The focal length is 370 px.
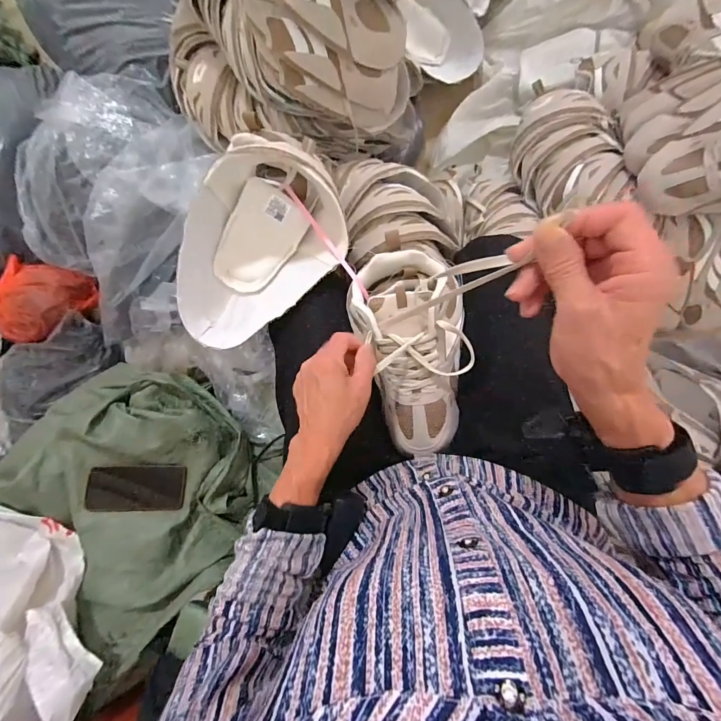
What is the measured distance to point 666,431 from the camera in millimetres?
227

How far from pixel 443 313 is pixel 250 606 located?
0.33 m

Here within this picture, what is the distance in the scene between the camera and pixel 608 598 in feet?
0.58

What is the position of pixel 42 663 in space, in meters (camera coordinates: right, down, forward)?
(-0.447, 0.426, 0.522)

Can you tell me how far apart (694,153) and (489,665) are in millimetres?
669

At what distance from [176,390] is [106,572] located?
0.32 metres

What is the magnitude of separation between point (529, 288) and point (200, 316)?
384 millimetres

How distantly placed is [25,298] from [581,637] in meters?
1.06

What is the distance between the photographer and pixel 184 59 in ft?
2.10

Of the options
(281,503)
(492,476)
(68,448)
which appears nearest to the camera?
(281,503)

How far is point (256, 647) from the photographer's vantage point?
284mm

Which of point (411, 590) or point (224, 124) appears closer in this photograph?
point (411, 590)

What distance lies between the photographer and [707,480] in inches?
9.28

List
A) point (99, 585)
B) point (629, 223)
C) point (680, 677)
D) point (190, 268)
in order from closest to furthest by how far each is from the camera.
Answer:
point (680, 677)
point (629, 223)
point (190, 268)
point (99, 585)

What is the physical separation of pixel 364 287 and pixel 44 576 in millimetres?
822

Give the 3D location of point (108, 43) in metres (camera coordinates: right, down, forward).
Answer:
(-0.635, -0.798, 0.936)

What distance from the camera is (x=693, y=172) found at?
1.659 feet

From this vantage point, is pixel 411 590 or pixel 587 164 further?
pixel 587 164

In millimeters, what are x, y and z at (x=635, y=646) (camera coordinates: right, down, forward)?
(115, 120, 156)

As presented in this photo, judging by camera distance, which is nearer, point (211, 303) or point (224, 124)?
point (211, 303)

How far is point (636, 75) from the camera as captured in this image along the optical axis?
650mm

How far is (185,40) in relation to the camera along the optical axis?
664mm

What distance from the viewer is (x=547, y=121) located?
0.67 metres
